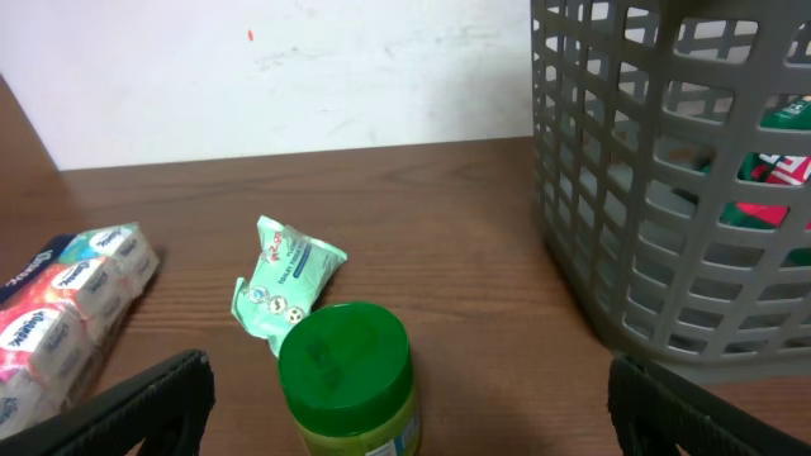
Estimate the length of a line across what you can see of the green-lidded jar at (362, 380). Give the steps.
Physical span ≈ 6.2 cm
Opposite edges: (283, 388), (413, 376)
Span in pixels = √((413 - 283)² + (388 - 376)²) = 131 px
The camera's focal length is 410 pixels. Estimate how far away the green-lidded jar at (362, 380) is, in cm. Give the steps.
Distance from the camera = focal length · physical span / span in pixels = 410 · 6.2 / 131 = 19.4 cm
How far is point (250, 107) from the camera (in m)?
0.59
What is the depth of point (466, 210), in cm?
45.6
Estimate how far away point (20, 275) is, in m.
0.32
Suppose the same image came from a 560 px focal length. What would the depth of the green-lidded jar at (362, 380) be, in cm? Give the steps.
Distance from the camera = focal length · physical span / span in pixels = 560 · 6.2 / 131 = 26.5 cm
